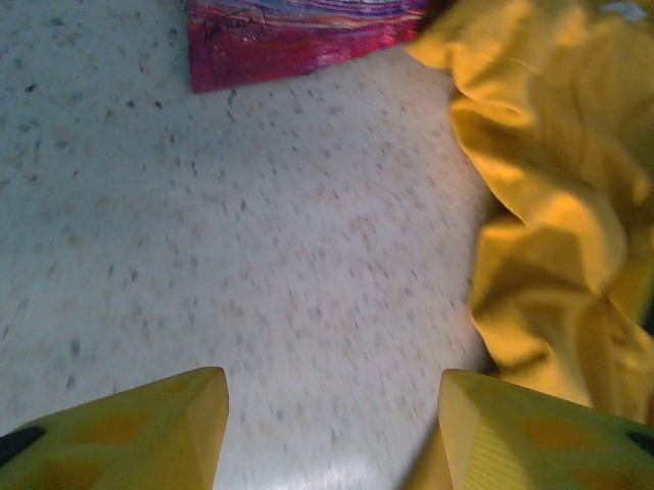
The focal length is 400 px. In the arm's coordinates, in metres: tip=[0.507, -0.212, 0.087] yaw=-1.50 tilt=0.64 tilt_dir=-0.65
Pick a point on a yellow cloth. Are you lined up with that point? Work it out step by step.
Yellow cloth: pixel (553, 106)
Where the gripper would land if it went straight down: (256, 331)
Error right in the image ≈ 0.144 m
Error up in the image ≈ 0.102 m
Image right, in the arm's axes = (cos(yaw), sin(yaw)) = (cos(-1.50), sin(-1.50)) = (0.071, -0.997)
Image up, in the arm's axes = (-sin(yaw), cos(yaw)) = (0.997, 0.071)
Move = error right × image right + error up × image up = 0.144 × (0.071, -0.997) + 0.102 × (0.997, 0.071) = (0.112, -0.136) m
Target = tip + move = (0.507, -0.212) + (0.112, -0.136) = (0.619, -0.348) m
Length of the move = √(0.112² + (-0.136)²) = 0.176 m
Lined up (within 0.02 m)? 0.176 ≥ 0.02, so no
